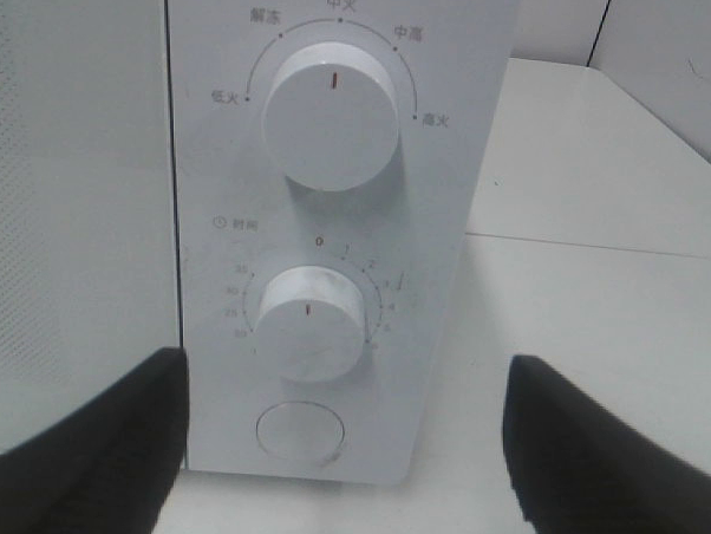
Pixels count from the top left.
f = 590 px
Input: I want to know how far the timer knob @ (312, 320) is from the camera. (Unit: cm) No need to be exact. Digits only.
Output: 19
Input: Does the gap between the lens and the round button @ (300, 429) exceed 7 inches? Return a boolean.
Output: true
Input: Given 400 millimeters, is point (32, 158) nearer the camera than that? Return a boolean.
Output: true
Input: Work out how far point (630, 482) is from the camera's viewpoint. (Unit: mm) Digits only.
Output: 79
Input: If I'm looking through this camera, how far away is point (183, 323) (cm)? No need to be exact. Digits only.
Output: 21
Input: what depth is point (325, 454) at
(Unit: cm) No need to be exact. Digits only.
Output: 25
